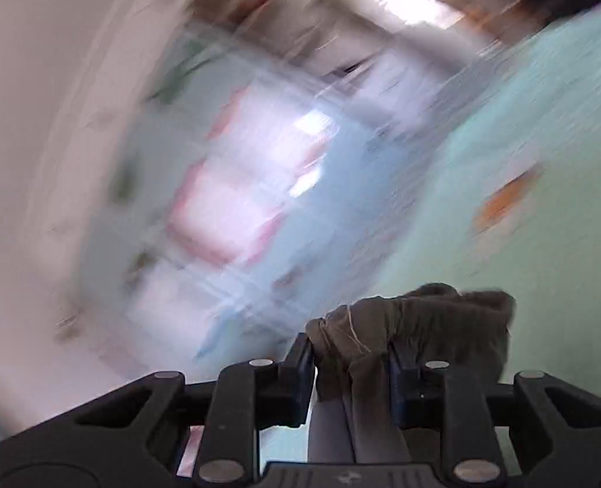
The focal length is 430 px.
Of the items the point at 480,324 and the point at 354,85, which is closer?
the point at 480,324

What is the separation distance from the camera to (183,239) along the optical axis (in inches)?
108.35

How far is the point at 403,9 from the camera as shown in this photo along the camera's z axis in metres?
3.049

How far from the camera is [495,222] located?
1.564 ft

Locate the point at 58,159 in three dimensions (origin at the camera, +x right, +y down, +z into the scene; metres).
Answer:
(-1.723, -0.583, 2.690)

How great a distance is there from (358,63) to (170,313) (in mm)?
2051

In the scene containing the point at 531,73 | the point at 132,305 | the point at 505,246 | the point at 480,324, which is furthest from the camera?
the point at 132,305

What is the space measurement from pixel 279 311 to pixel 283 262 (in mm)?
323

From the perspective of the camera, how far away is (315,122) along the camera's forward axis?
2498 mm

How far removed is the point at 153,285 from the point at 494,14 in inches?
118.11

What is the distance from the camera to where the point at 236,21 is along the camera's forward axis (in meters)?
2.508

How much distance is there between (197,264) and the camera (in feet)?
9.116

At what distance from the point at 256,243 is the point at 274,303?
401mm

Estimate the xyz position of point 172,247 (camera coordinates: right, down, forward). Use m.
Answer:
(-0.842, 0.024, 2.776)

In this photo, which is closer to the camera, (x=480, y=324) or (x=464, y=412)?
(x=464, y=412)

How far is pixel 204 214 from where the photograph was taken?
8.858 feet

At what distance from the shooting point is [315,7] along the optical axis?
2.948 metres

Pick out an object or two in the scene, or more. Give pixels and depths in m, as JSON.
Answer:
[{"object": "bunched grey cuff", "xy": [408, 321], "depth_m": 0.146}]
